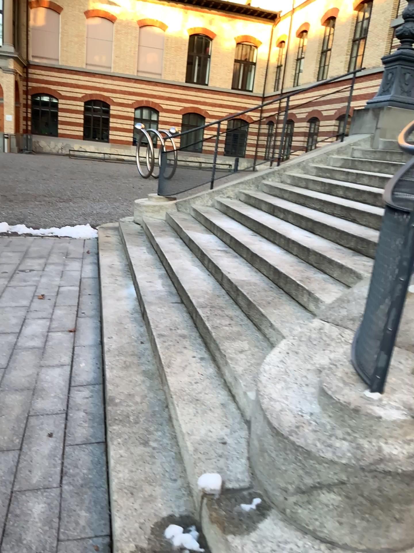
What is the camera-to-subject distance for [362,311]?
1857mm

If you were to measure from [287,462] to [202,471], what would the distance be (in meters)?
0.47

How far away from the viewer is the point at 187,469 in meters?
2.00

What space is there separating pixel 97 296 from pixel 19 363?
1451 mm

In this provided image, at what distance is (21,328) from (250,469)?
252cm

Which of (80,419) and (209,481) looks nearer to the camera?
(209,481)

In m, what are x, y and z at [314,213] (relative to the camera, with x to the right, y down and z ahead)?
(1.09, -0.57, 4.54)

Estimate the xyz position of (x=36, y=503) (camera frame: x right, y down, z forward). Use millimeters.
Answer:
(-743, 1018, 1979)

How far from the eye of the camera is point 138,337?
3.35 metres

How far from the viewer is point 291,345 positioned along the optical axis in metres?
2.25

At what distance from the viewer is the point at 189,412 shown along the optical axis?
2250mm

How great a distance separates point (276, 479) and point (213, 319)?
4.85 ft

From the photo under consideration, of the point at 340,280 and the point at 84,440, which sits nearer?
the point at 84,440

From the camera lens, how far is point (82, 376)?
3.04m

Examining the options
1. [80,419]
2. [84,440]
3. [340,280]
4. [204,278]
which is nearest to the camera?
[84,440]

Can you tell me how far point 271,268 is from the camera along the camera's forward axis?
364 cm

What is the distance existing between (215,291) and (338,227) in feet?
4.02

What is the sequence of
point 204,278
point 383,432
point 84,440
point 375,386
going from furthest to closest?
point 204,278, point 84,440, point 375,386, point 383,432

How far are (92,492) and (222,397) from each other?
77 cm

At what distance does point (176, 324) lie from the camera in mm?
3271

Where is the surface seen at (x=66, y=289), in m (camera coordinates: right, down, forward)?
(-1.42, 0.19, 4.61)

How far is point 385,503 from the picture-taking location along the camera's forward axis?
1.48 meters
